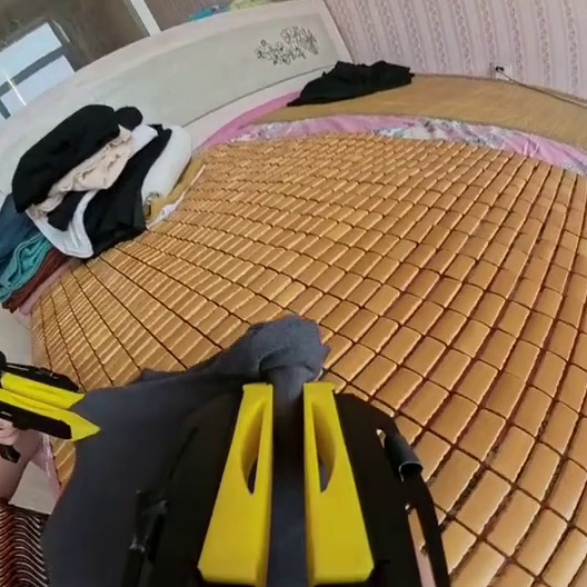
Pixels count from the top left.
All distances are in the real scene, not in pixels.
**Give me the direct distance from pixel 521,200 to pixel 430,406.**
approx. 34.4 cm

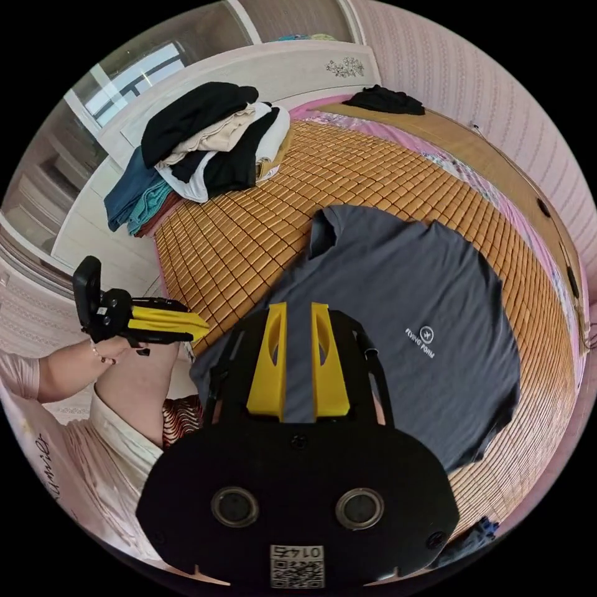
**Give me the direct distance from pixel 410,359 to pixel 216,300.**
approx. 35.2 cm

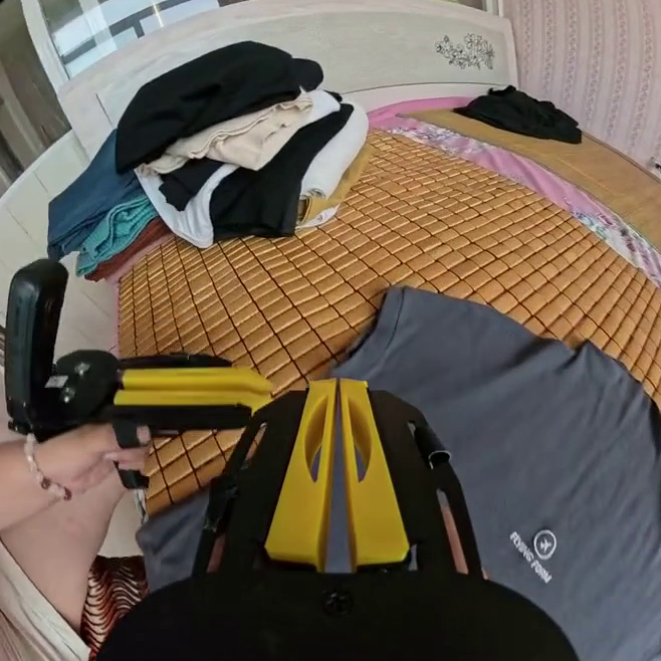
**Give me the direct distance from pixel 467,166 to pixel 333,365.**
approx. 58.3 cm

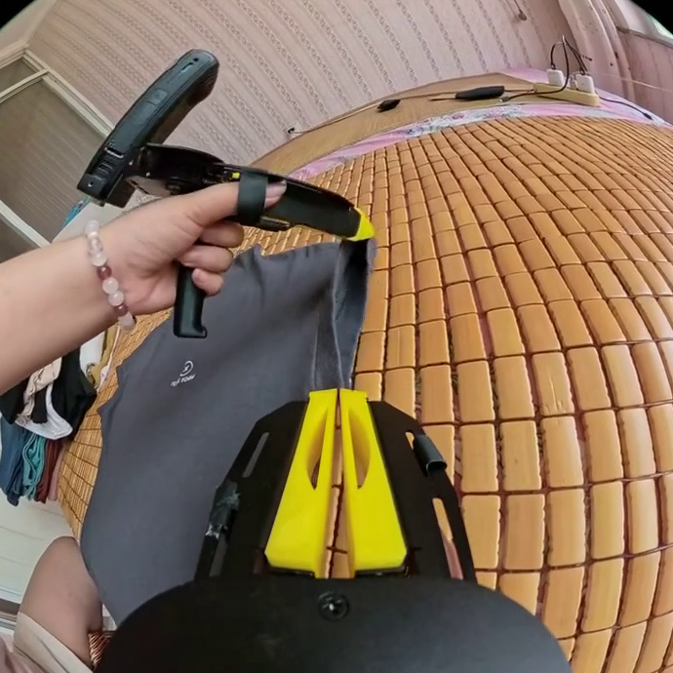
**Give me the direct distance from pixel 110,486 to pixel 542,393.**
approx. 54.4 cm

